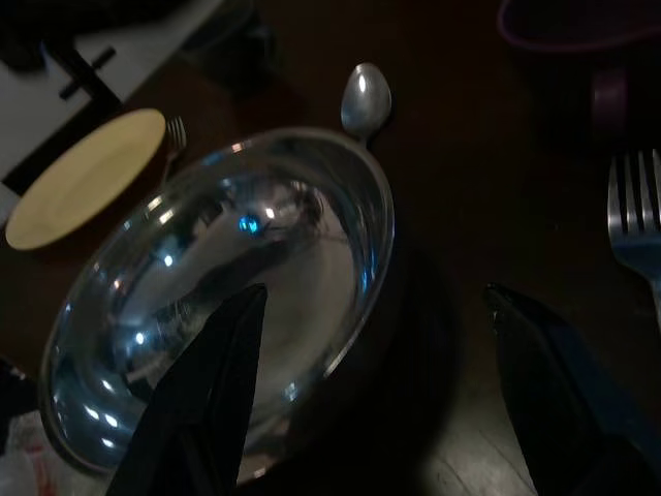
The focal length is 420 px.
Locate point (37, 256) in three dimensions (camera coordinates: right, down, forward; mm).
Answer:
(-291, 13, 415)

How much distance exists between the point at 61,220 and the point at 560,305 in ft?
1.497

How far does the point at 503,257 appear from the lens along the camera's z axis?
0.665 ft

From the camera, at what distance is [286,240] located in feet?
0.740

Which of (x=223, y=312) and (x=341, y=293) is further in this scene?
(x=341, y=293)

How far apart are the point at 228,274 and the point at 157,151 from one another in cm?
25.5

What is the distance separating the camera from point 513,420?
0.088 metres

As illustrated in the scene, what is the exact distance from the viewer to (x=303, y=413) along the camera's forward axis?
130 millimetres

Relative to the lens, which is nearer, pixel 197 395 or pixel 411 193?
pixel 197 395

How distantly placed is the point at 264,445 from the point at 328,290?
8.1cm

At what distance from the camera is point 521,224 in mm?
209

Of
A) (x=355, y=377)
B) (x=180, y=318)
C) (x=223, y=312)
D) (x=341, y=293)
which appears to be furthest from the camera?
(x=180, y=318)

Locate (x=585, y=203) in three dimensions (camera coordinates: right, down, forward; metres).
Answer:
(0.123, -0.020, 0.201)

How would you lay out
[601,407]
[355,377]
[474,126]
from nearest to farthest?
[601,407], [355,377], [474,126]

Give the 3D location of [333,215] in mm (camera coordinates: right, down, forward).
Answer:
(1, -14, 205)

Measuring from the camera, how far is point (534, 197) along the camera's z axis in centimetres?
21.5

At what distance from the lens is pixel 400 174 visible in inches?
10.70

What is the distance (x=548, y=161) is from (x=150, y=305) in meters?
0.232

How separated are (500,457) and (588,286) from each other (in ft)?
0.261

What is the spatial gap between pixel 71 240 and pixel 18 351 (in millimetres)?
113

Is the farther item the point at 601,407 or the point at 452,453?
the point at 452,453

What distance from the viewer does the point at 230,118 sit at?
1.434 feet

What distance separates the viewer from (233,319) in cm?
8.8
